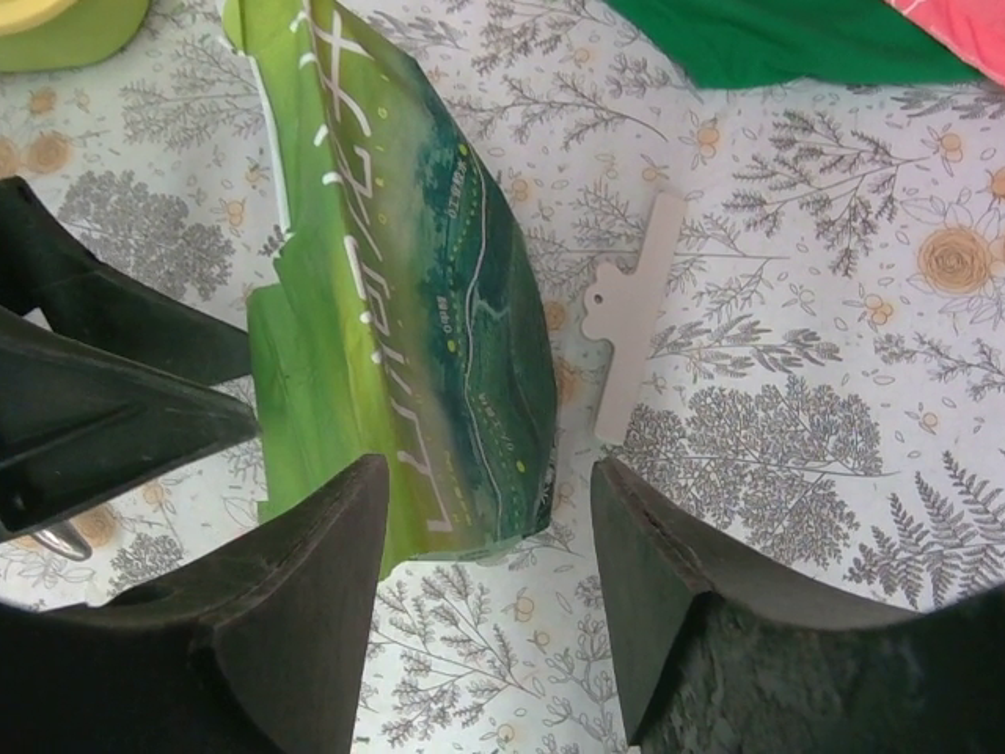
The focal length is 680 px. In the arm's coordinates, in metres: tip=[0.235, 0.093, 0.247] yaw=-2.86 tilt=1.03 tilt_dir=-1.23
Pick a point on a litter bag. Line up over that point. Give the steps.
Litter bag: at (404, 368)
Spot straight below the gripper: (538, 480)
Gap right in the picture ≈ -0.030 m
Gap up in the picture ≈ 0.030 m
Picture right, in the arm's axes = (cos(yaw), sin(yaw)) = (cos(-2.86), sin(-2.86)) = (-0.961, -0.278)
Picture up, in the arm's axes = (-sin(yaw), cos(yaw)) = (0.278, -0.961)
Move = gap right × picture right + gap up × picture up = -0.030 × (-0.961, -0.278) + 0.030 × (0.278, -0.961) = (0.037, -0.020) m
New position = tip + move = (0.235, 0.093) + (0.037, -0.020) = (0.272, 0.073) m
Length of the move = √(0.037² + (-0.020)²) = 0.042 m
Lined up before the move (within 0.02 m)? 0.042 ≥ 0.02, so no
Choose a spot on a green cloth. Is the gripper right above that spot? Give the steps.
Green cloth: at (746, 43)
Spot straight below the gripper: (538, 480)
Gap right in the picture ≈ 0.126 m
Gap up in the picture ≈ 0.251 m
Picture right, in the arm's axes = (cos(yaw), sin(yaw)) = (cos(-2.86), sin(-2.86)) = (-0.961, -0.278)
Picture up, in the arm's axes = (-sin(yaw), cos(yaw)) = (0.278, -0.961)
Move = gap right × picture right + gap up × picture up = 0.126 × (-0.961, -0.278) + 0.251 × (0.278, -0.961) = (-0.051, -0.276) m
New position = tip + move = (0.235, 0.093) + (-0.051, -0.276) = (0.184, -0.183) m
Length of the move = √((-0.051)² + (-0.276)²) = 0.281 m
Lined up (within 0.02 m)? 0.281 ≥ 0.02, so no
